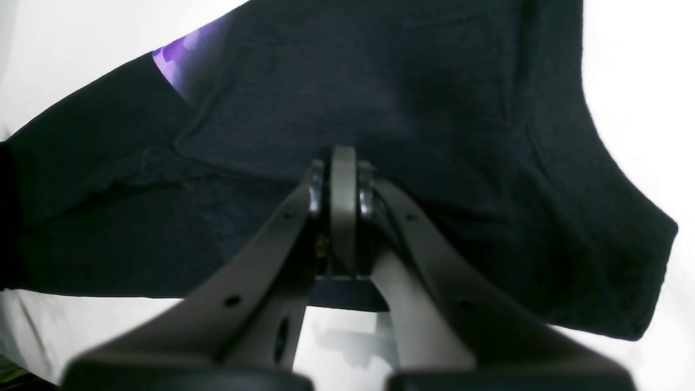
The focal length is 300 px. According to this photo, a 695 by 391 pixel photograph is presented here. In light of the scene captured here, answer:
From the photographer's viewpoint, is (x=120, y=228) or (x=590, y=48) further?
(x=120, y=228)

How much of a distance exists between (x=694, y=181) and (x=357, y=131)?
0.496 ft

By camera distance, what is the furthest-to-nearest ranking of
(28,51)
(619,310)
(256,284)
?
(28,51)
(619,310)
(256,284)

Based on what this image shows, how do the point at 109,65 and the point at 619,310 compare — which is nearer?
the point at 619,310

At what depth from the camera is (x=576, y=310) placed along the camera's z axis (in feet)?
0.42

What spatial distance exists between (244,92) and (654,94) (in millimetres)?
213

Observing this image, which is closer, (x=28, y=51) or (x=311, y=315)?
(x=311, y=315)

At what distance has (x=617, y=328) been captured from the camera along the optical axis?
0.409ft

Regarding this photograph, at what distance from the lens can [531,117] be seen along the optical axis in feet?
0.45

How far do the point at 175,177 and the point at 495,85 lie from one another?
214mm

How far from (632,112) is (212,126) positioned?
0.760ft

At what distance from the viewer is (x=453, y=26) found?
0.492 feet

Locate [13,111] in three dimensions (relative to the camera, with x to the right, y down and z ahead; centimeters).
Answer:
(-36.6, -9.3, 31.8)

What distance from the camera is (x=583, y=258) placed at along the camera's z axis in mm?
124

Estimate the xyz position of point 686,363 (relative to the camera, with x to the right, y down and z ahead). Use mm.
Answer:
(151, 75, 129)

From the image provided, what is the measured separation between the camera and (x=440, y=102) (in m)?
0.14

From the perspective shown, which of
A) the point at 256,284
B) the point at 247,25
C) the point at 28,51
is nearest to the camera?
the point at 256,284

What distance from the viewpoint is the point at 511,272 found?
0.447 ft

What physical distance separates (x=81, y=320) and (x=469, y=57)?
39.7cm

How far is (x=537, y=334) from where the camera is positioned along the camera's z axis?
5.1 cm

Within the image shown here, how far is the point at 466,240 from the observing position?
0.466 ft

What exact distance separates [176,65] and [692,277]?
0.32 metres

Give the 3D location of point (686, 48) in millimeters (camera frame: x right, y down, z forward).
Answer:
(144, -63, 123)
